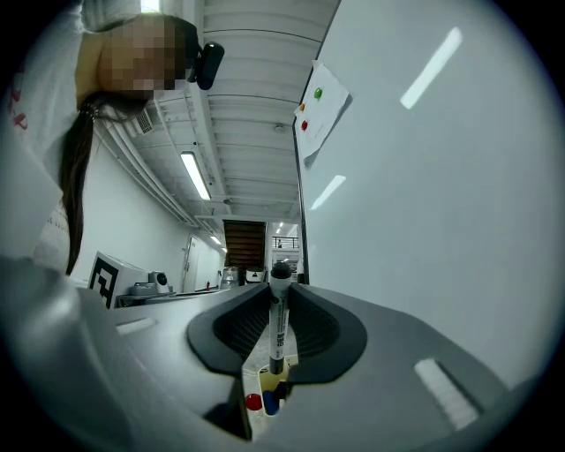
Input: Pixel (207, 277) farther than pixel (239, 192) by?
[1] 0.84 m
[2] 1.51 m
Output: [2]
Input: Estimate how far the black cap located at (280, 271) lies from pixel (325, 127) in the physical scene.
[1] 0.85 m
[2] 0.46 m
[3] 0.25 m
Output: [3]
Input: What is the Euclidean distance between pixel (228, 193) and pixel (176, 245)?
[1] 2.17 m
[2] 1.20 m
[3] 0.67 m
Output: [1]
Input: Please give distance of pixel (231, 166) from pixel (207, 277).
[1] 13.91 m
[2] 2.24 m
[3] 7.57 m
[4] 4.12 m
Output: [4]
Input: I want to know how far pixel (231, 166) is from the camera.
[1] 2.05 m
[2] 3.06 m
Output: [1]
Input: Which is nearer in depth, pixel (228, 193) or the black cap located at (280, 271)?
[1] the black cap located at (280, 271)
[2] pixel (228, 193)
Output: [1]
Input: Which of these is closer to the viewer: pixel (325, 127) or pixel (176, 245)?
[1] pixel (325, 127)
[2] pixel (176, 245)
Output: [1]
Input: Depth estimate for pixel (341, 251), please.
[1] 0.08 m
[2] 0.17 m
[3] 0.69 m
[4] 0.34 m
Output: [2]
